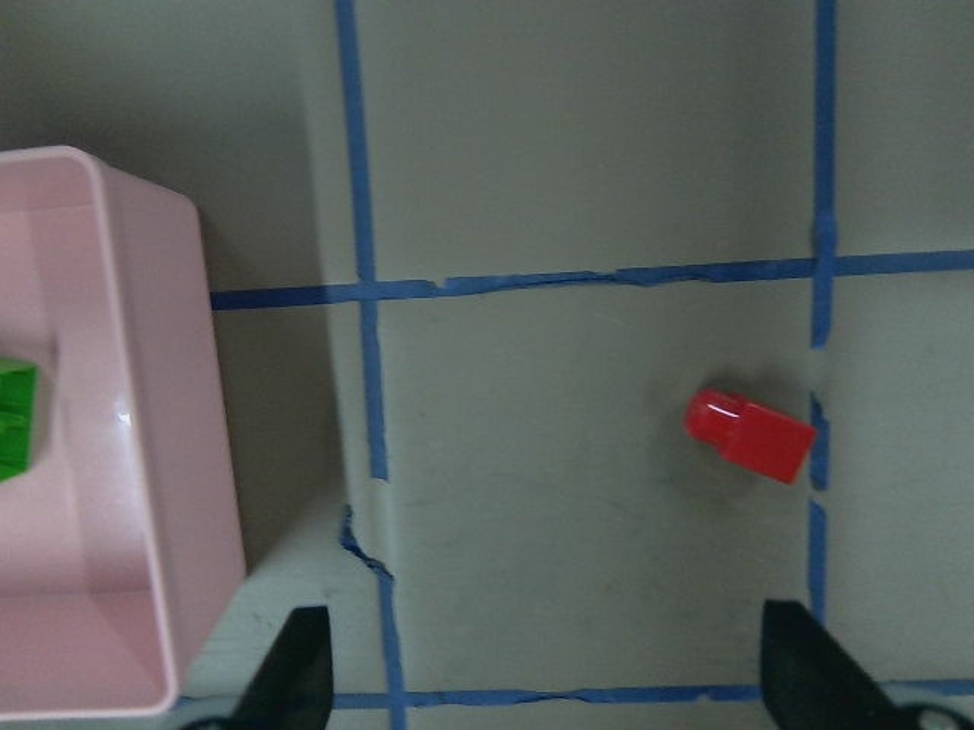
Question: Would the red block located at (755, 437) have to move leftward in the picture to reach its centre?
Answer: yes

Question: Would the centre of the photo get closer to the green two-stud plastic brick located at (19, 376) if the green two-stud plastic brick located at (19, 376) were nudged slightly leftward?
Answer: no

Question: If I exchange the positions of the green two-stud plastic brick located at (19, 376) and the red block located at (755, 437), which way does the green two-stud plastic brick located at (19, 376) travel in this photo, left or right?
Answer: right

